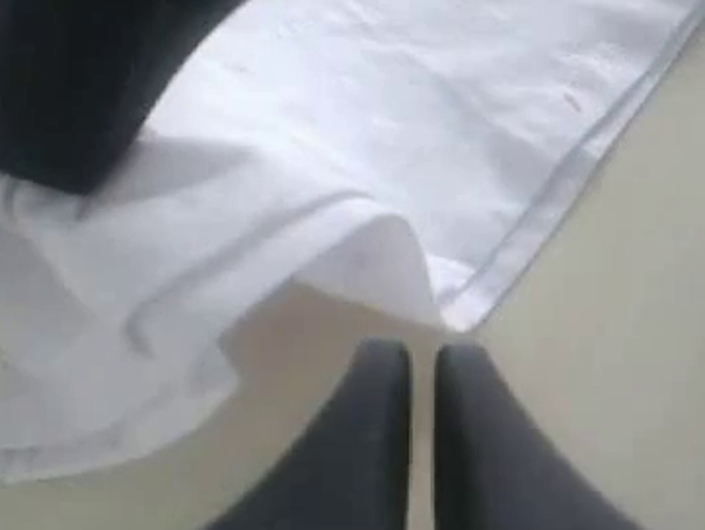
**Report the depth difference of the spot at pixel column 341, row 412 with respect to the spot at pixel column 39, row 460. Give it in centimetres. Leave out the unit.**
-17.5

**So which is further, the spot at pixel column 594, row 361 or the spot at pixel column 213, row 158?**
spot at pixel column 594, row 361

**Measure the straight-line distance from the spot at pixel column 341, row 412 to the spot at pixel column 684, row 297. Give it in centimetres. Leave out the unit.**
22.1

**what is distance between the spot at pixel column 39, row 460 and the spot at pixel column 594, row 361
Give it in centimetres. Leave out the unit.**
15.6

